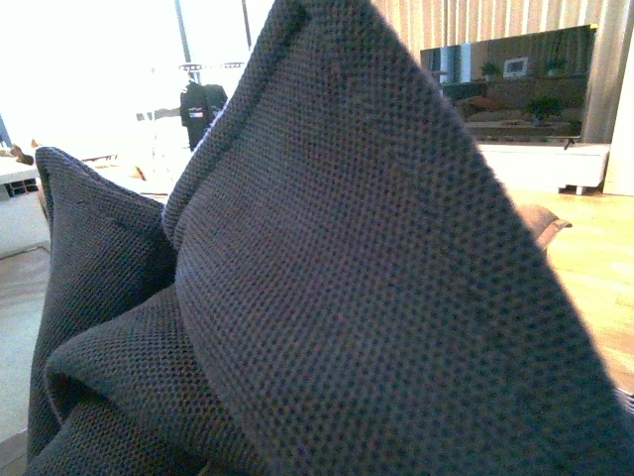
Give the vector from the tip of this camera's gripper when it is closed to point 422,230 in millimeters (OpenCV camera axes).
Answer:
(5, -20, -46)

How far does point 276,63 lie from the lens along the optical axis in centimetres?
6.2

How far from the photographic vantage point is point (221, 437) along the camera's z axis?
0.200 feet

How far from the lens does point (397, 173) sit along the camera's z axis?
5.6cm

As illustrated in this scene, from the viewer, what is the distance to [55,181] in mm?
88

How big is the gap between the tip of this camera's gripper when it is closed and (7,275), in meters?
0.587

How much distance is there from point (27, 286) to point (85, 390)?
20.08 inches

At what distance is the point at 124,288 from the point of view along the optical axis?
81 mm

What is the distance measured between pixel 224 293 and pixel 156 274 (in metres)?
0.029

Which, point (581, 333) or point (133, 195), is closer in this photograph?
point (581, 333)

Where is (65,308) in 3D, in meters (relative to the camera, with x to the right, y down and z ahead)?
(-0.052, 0.014, 0.082)

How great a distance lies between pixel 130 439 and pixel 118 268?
0.034 meters

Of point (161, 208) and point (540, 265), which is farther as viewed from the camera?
point (161, 208)

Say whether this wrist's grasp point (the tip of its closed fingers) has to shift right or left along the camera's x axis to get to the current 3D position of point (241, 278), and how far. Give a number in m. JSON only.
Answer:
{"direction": "left", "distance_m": 0.022}

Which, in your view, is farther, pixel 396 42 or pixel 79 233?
pixel 79 233

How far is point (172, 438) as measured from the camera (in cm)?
6.3

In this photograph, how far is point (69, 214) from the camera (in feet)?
0.282

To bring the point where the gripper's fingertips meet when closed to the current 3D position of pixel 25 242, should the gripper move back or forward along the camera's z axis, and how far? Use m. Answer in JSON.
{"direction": "forward", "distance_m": 0.502}

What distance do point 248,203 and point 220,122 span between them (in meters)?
0.016

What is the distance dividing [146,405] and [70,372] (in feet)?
0.053

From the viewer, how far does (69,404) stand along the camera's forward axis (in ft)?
0.236

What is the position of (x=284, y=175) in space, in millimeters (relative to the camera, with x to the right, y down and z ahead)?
(-5, -11, 63)

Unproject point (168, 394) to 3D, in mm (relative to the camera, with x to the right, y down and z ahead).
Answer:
(-24, 24, 63)

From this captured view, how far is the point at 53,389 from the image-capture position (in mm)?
72
